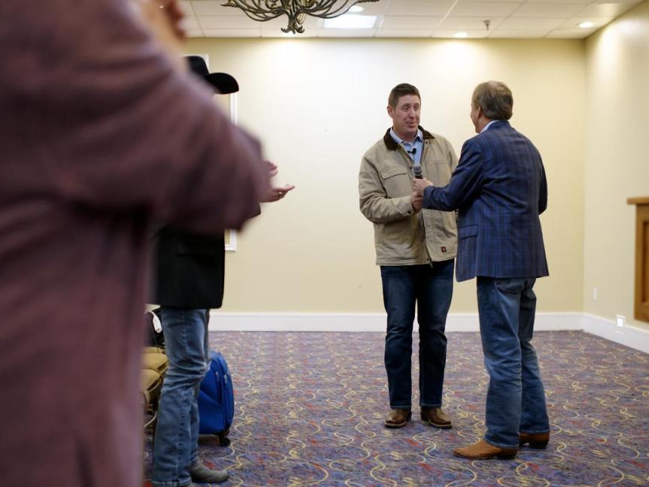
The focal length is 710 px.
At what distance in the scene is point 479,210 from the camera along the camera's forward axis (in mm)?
3272

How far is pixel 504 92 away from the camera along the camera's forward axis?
3295 millimetres

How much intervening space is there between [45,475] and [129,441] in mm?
100

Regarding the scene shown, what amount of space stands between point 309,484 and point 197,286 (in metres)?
1.02

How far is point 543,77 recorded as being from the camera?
7.79m

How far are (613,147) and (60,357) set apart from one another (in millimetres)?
7203

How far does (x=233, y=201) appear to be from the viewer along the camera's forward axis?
0.74 metres

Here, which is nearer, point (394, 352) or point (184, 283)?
point (184, 283)

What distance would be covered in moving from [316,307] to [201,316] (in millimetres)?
5189

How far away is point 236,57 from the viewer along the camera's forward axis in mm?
7691

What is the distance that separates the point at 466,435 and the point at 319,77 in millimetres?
5004

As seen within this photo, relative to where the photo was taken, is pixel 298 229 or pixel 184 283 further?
pixel 298 229

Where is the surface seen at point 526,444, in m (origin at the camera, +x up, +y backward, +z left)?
(-0.98, -3.47, -0.99)

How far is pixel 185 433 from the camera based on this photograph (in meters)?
2.62

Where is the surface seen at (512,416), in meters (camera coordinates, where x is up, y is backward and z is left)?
(-0.77, -3.17, -0.84)

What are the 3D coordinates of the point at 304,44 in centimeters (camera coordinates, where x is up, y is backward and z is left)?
(215, -768, 21)

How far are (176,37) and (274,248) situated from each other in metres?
6.97

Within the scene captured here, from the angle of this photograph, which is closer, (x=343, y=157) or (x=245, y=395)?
(x=245, y=395)

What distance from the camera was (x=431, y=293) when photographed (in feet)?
12.3

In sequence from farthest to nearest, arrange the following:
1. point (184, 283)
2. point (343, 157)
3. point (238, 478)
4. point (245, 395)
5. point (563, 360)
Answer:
point (343, 157) > point (563, 360) > point (245, 395) > point (238, 478) > point (184, 283)

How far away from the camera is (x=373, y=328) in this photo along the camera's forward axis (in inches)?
303

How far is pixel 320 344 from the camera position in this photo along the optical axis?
6.77 meters

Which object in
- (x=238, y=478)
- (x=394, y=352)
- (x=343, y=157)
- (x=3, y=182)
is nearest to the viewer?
(x=3, y=182)
